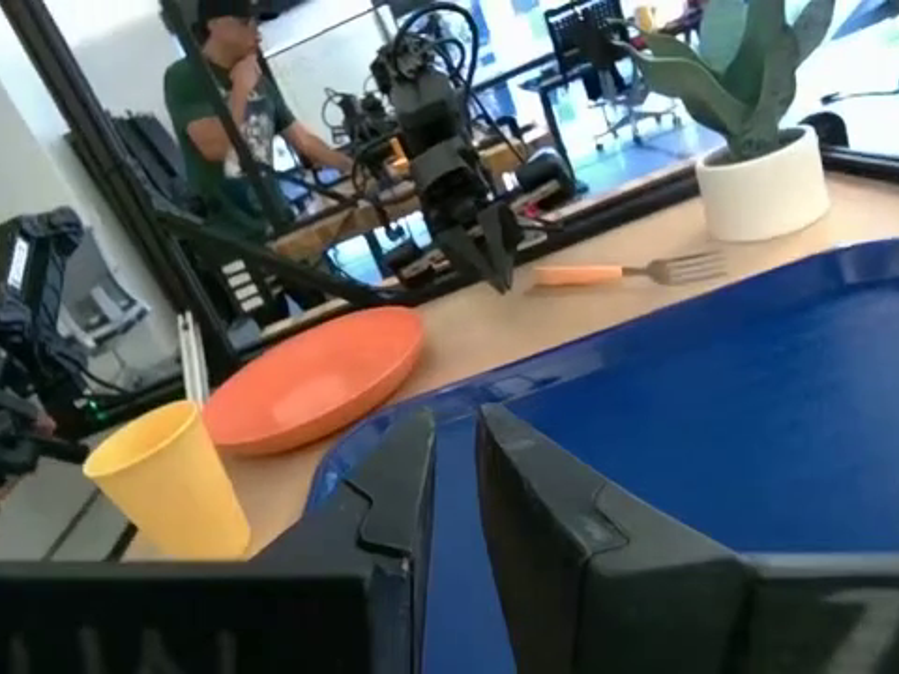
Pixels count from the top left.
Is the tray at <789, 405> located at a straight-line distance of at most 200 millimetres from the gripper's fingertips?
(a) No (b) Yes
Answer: (a)
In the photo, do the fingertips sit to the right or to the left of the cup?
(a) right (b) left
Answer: (a)
